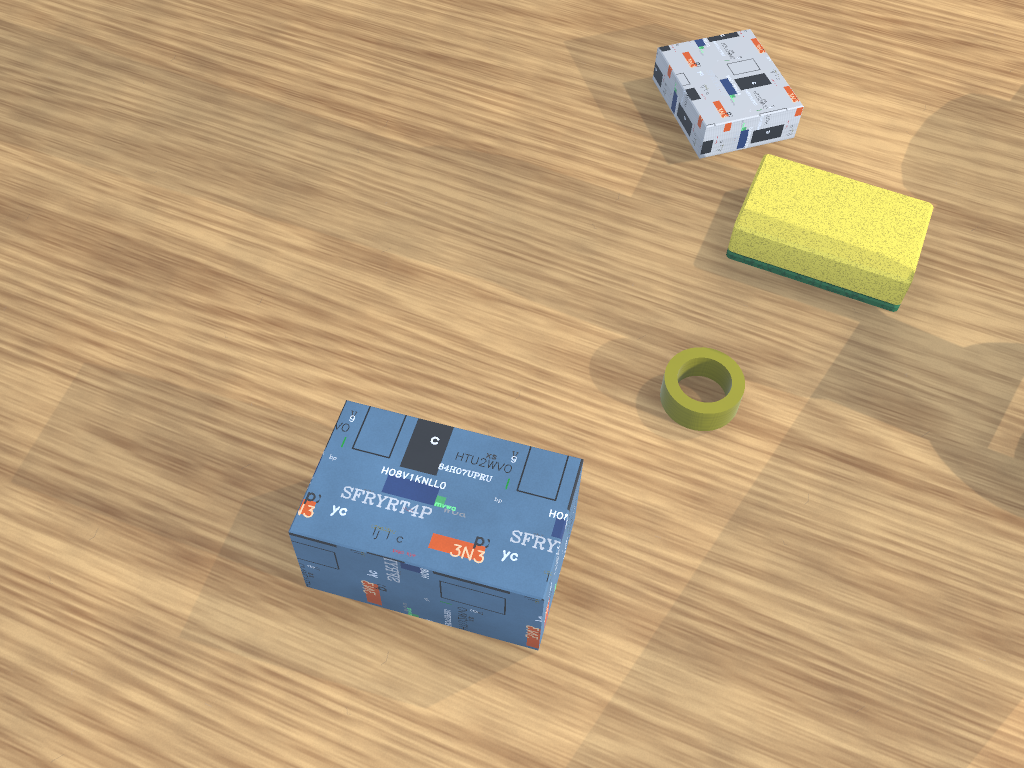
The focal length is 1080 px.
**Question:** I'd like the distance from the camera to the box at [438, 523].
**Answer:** 524 mm

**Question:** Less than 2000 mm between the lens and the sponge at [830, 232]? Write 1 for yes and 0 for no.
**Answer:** 1

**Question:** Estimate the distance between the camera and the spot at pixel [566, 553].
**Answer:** 589 mm

